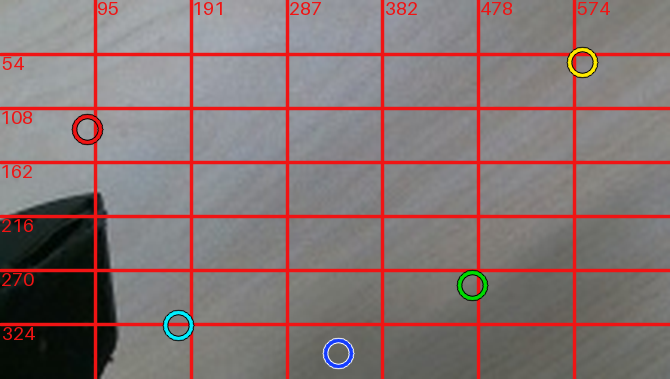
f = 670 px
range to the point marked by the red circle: 146 millimetres.
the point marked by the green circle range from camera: 128 millimetres.
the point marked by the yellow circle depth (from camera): 128 millimetres.
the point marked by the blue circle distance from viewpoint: 131 millimetres.
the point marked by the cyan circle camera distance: 138 millimetres.
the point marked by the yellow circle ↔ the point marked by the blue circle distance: 75 millimetres.
